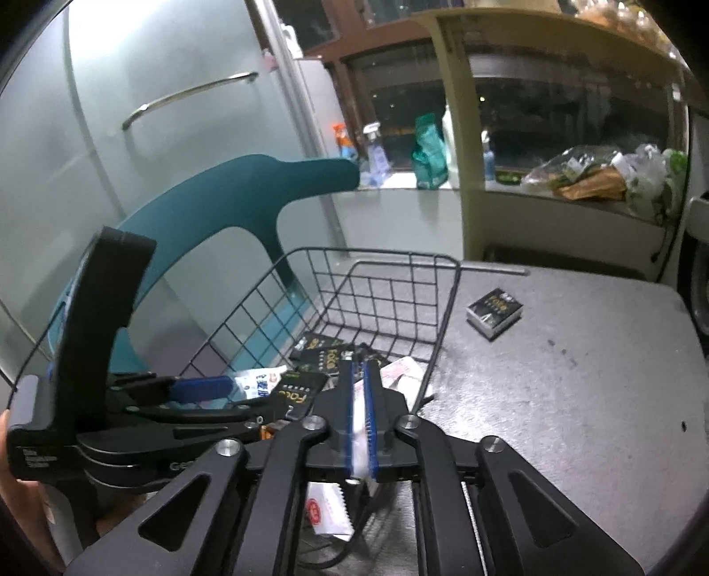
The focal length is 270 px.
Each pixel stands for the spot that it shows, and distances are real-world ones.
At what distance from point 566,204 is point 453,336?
675mm

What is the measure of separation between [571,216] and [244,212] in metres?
0.855

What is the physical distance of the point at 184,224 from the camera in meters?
0.334

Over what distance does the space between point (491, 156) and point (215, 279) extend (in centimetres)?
91.0

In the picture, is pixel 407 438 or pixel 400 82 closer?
pixel 407 438

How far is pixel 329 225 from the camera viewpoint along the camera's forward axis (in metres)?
1.055

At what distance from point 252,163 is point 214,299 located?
1.398ft

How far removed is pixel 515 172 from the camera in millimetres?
695

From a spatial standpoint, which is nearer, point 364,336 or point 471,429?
point 471,429

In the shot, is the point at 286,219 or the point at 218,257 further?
the point at 286,219

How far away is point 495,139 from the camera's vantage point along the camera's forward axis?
2.250ft

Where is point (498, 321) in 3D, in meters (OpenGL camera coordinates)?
(0.159, -0.029, -0.265)

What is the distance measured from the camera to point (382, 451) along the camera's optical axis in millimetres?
70

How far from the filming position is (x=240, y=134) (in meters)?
0.617

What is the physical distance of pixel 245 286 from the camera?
29.58 inches

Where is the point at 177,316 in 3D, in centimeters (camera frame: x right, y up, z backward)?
(-43.2, -5.2, -57.2)

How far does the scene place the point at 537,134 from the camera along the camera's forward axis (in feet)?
1.973
